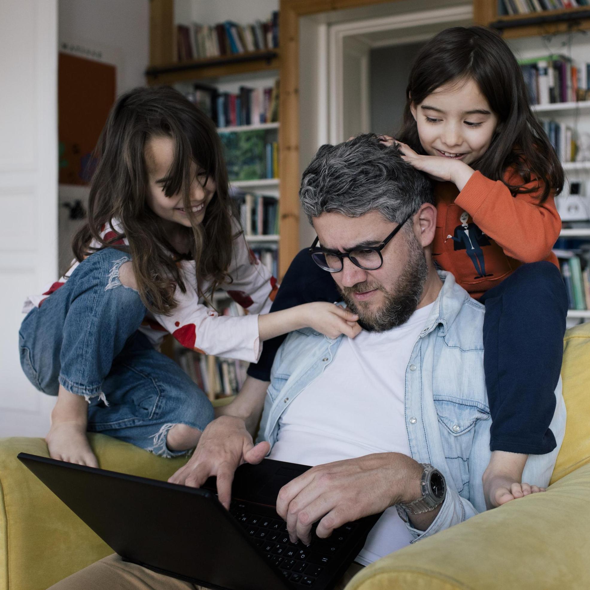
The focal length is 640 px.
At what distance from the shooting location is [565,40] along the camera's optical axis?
3.76 m

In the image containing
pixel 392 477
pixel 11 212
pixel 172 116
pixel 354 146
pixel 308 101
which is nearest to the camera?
pixel 392 477

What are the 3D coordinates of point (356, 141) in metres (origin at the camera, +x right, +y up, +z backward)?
(0.13, 0.34, -1.41)

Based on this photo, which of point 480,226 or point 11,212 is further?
point 11,212

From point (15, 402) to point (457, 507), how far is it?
3.11 m

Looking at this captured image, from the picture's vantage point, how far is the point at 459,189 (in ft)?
4.83

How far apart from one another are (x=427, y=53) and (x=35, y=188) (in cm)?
262

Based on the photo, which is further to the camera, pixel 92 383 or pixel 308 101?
pixel 308 101

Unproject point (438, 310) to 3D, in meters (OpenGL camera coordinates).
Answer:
(0.30, -0.03, -1.36)

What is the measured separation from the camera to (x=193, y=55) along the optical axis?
15.9 ft

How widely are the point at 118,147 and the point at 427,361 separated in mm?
1006

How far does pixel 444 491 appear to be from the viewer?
3.49 feet

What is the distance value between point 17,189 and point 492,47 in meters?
2.86

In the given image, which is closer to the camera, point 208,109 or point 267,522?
point 267,522

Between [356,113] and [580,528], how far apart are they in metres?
4.36

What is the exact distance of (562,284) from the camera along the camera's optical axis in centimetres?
129

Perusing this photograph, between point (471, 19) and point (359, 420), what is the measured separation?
12.3 feet

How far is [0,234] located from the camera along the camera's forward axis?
3.60 m

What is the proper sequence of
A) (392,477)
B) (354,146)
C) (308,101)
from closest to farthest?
(392,477), (354,146), (308,101)

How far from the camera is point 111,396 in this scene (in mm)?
1680

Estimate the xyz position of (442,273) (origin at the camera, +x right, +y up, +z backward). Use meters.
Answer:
(0.35, 0.05, -1.55)

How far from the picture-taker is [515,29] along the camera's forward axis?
3.67 meters

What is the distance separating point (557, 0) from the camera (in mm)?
3639
